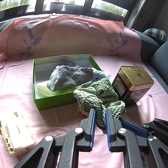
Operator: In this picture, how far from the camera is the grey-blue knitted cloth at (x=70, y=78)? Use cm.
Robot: About 31.2 centimeters from the camera.
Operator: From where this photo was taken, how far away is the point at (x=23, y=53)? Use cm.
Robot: About 49.7 centimeters.
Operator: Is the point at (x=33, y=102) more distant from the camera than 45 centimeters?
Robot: nope
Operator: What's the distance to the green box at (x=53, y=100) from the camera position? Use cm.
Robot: 29.3 centimeters.
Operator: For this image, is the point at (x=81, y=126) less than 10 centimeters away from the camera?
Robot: yep
